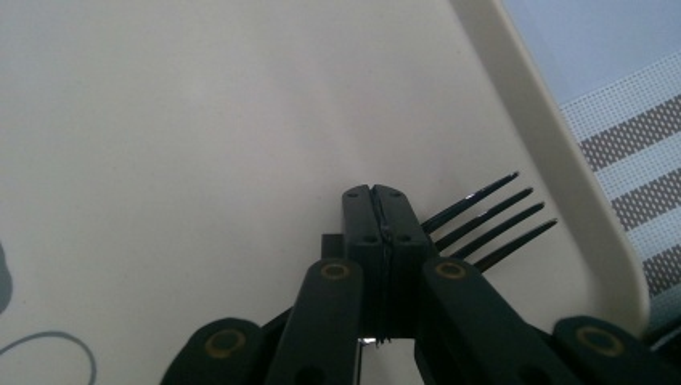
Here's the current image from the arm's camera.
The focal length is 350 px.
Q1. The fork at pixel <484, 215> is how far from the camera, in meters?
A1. 0.113

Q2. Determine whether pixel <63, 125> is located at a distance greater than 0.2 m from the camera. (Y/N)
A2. N

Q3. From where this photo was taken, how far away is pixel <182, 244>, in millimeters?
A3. 111

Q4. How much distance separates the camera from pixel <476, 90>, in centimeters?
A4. 11.8

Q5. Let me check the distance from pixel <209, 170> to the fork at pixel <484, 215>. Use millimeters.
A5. 90

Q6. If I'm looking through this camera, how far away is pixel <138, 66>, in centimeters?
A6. 11.6

